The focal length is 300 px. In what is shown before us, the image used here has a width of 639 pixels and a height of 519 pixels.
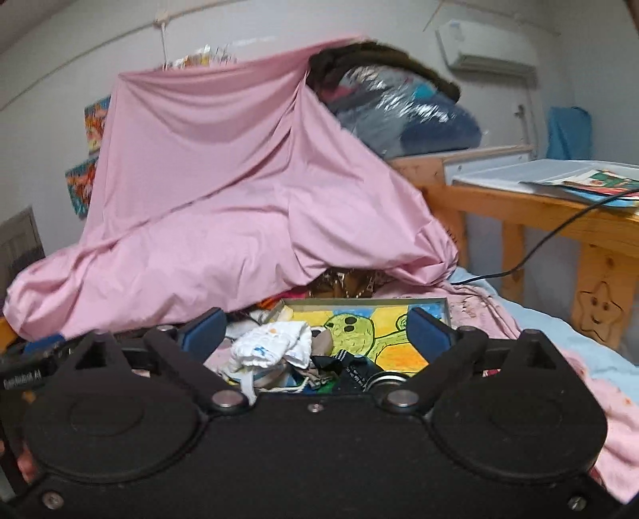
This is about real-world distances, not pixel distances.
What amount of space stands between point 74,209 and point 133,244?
1.047 meters

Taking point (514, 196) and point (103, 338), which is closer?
point (103, 338)

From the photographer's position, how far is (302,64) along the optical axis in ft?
3.966

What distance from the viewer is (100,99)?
3.760 ft

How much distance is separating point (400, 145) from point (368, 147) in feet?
0.415

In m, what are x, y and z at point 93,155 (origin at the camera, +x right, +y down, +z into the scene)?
(-1.220, -0.506, 1.186)

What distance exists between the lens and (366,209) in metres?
0.726

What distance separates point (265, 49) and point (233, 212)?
1.104 m

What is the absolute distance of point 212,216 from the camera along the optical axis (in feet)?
2.513

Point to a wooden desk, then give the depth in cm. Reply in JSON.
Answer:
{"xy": [559, 211], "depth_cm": 36.0}

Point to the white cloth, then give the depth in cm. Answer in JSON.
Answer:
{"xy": [276, 345], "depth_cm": 43.2}

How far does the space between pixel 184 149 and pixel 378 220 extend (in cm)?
102.7

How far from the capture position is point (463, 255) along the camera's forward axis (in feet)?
2.261

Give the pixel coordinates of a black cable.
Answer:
(551,235)

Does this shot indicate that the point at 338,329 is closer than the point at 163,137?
Yes

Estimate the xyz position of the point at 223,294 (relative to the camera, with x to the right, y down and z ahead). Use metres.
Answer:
(-0.208, 0.100, 0.615)

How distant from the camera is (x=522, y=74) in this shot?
146.3 cm

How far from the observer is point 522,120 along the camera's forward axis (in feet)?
5.396

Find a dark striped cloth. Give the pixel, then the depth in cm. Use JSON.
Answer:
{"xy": [334, 363], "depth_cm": 41.9}

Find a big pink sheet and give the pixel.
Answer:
(240, 191)

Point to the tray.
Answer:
(447,315)

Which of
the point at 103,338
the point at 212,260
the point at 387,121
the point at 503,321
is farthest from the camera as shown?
the point at 387,121

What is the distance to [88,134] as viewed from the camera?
115.3cm
